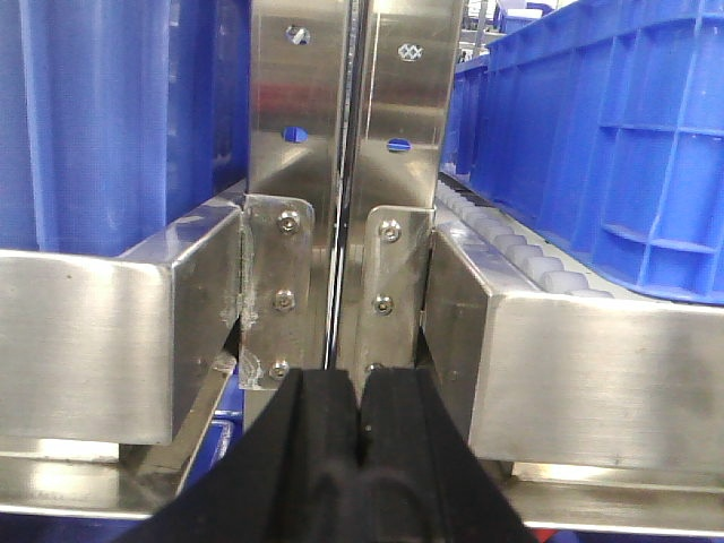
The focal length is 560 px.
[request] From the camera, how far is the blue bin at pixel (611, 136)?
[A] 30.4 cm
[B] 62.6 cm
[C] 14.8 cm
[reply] A
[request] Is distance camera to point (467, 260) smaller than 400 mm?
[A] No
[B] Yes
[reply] B
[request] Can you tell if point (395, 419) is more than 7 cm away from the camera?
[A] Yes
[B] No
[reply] A
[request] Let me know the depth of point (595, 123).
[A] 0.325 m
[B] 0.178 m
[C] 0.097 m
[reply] A
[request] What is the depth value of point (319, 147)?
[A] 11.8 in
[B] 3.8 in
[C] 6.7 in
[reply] A
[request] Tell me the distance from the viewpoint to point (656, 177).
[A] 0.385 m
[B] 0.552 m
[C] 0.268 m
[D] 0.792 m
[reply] C
